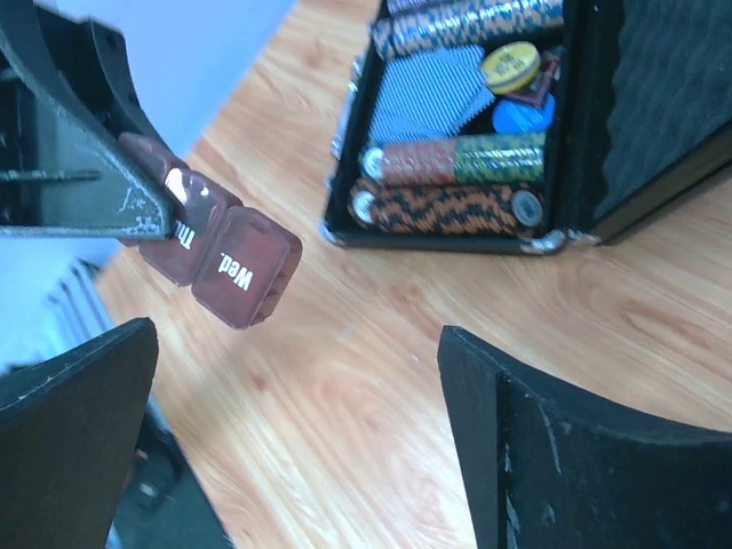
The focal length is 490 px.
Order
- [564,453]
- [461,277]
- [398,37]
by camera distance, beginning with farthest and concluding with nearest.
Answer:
[398,37] → [461,277] → [564,453]

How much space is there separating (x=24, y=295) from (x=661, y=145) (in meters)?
0.793

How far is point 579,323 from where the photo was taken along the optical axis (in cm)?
36.4

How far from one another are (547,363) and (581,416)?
0.304m

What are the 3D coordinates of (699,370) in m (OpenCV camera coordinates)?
(0.205, 0.059, 0.324)

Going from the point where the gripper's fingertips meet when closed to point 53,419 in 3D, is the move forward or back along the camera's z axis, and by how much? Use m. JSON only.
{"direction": "back", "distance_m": 0.061}

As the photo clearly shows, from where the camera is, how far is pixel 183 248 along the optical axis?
174 millimetres

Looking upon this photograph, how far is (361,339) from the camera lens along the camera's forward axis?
1.447ft

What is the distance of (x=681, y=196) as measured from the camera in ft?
0.825

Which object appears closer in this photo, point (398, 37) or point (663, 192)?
point (663, 192)

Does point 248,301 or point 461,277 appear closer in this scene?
point 248,301

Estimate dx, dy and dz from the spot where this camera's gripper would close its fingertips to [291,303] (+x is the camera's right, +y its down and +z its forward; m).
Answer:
(-0.055, 0.012, 0.344)

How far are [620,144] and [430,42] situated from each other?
0.218m

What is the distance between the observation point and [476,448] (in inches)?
4.48

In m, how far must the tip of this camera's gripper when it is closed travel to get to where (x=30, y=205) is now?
0.131

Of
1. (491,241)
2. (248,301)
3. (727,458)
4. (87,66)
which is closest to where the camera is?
(727,458)

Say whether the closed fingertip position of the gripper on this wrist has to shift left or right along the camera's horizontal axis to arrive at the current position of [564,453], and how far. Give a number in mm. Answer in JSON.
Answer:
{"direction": "right", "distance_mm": 50}

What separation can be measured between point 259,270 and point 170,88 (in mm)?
608

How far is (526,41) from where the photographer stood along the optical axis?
0.441 metres

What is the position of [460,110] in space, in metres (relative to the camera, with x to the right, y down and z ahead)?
(0.081, -0.143, 0.437)

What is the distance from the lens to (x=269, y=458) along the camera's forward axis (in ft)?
1.463

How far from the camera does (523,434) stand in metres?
0.088

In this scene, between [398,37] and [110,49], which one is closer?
[110,49]

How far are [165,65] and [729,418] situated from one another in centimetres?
69.4

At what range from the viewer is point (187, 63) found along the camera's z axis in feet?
2.158

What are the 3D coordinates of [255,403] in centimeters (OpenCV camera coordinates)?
(-10.8, 12.6, 47.2)
